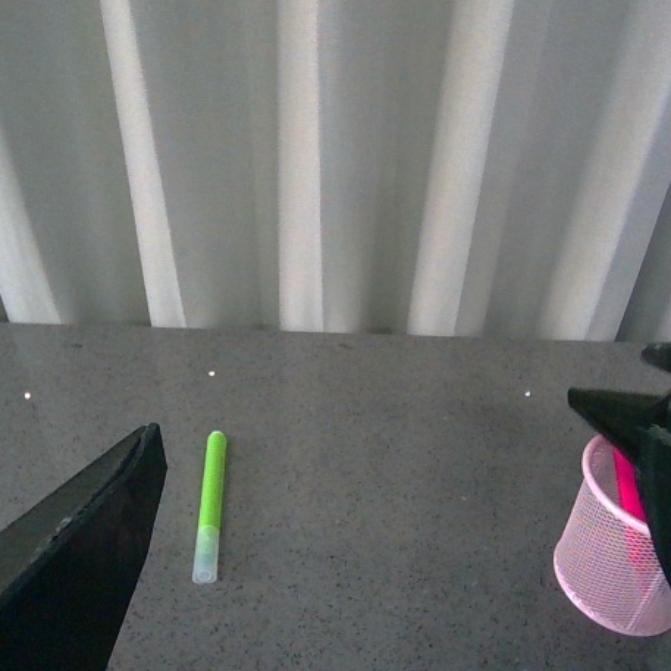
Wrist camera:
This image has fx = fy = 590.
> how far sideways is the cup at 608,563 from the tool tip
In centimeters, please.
Roughly 15.4 centimeters to the right for the cup at 608,563.
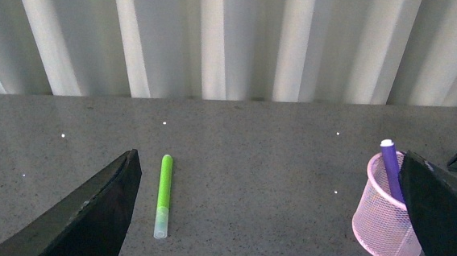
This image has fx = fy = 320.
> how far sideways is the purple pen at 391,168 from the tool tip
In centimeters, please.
Roughly 17.1 centimeters to the right for the purple pen at 391,168.
